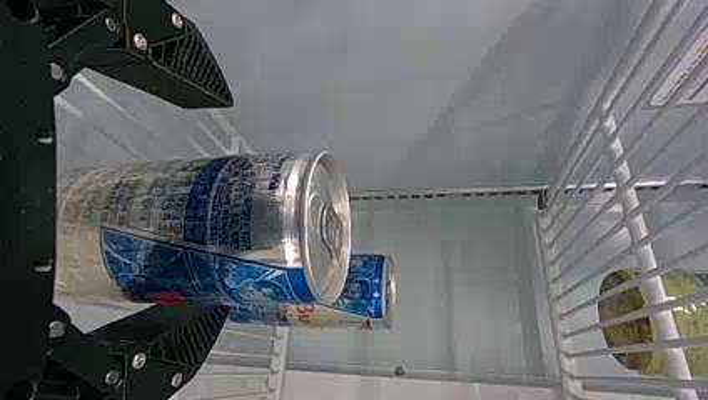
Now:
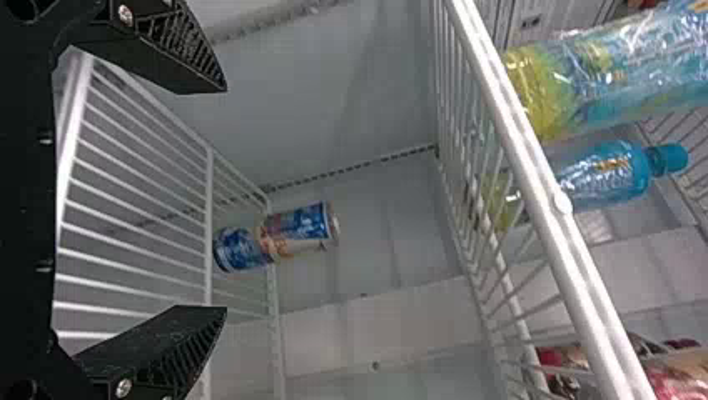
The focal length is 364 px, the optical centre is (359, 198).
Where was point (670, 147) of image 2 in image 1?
out of view
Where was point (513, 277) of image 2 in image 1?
out of view
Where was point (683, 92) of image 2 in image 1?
out of view
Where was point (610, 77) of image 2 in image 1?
out of view
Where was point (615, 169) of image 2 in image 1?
out of view
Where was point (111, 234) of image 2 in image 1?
hidden
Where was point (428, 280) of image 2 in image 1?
[494, 376]
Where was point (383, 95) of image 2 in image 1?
[503, 113]
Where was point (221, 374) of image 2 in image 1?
out of view
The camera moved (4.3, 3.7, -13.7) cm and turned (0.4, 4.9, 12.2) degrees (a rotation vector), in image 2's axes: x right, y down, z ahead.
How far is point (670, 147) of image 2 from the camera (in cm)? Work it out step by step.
Match in image 1: out of view, so can't triangulate
Depth ≈ 34.5 cm
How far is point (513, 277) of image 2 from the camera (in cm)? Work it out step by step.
Match in image 1: out of view, so can't triangulate
Depth ≈ 46.8 cm
